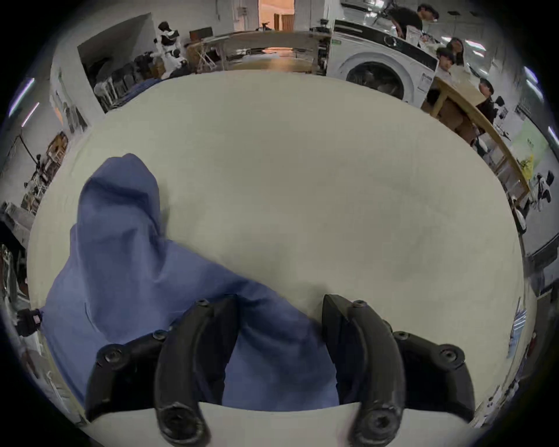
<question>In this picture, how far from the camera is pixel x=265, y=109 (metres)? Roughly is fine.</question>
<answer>0.23 meters</answer>
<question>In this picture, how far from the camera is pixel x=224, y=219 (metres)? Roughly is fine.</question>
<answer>0.14 meters</answer>
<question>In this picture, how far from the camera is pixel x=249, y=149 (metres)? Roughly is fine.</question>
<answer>0.18 meters</answer>
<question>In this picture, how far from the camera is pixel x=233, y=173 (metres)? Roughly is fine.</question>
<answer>0.16 meters</answer>
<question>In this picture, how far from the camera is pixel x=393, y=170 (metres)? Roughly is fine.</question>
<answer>0.17 meters</answer>
